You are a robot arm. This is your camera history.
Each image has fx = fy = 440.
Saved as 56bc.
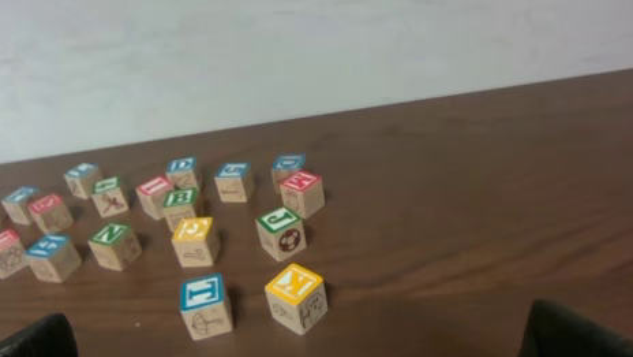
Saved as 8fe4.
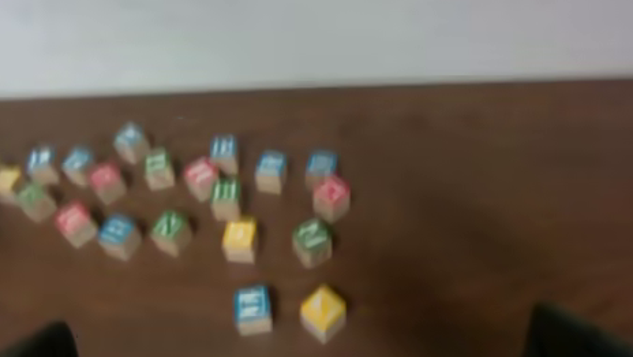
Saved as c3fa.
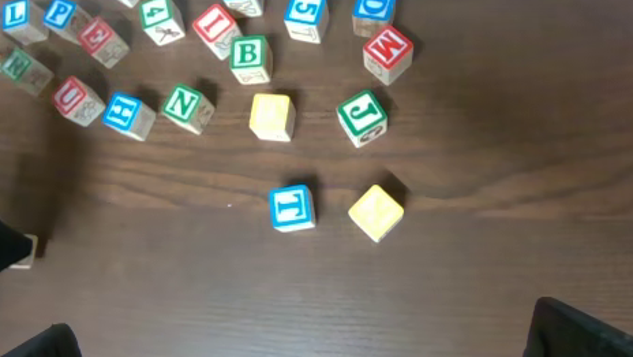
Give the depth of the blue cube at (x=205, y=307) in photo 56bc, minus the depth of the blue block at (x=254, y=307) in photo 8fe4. -103 mm
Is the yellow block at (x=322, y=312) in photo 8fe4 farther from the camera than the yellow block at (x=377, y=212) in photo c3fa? yes
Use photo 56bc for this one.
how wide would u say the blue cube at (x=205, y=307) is ~33 mm
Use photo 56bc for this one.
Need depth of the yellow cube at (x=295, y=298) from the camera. ~291 mm
